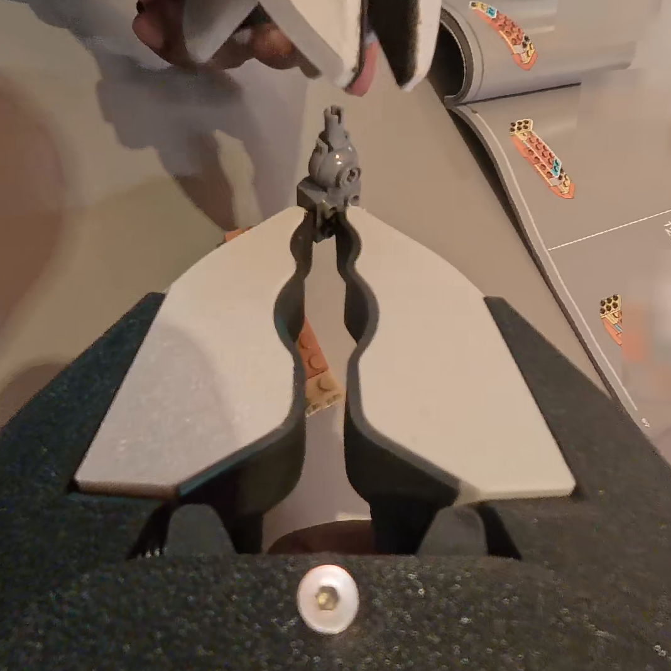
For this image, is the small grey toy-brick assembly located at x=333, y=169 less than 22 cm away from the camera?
yes
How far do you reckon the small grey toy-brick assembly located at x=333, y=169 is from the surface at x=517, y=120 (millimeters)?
191 mm
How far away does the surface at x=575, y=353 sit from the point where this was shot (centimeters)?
24.4 cm
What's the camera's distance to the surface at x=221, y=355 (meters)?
0.083 m
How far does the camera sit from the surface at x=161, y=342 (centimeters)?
8.5 cm
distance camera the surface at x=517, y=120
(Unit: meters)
0.264 m
